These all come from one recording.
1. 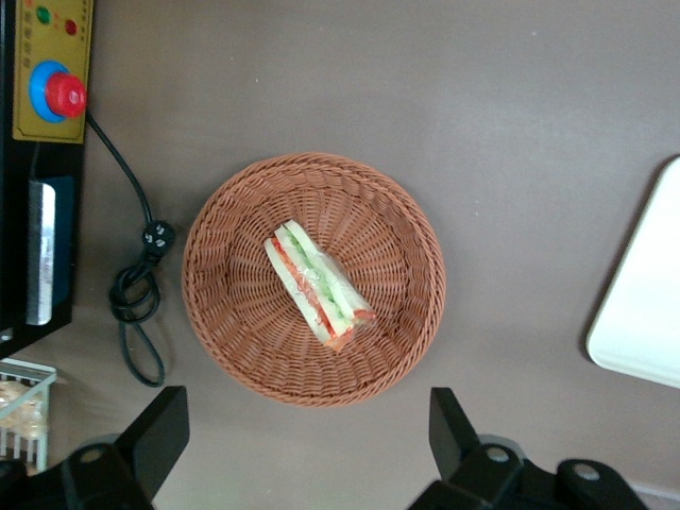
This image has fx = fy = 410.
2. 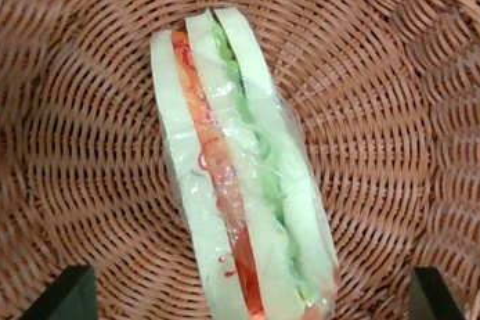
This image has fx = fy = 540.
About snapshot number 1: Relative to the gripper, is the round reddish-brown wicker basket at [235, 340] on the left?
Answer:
yes
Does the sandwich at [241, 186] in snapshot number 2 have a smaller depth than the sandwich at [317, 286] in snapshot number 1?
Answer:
yes
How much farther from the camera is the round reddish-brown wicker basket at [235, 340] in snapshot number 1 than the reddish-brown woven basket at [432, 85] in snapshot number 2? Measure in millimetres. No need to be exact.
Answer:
226 millimetres
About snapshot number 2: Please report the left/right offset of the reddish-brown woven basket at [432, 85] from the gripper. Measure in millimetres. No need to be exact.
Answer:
right 83 millimetres
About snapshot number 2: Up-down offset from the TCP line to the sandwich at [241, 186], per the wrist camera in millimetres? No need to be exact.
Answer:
up 17 millimetres
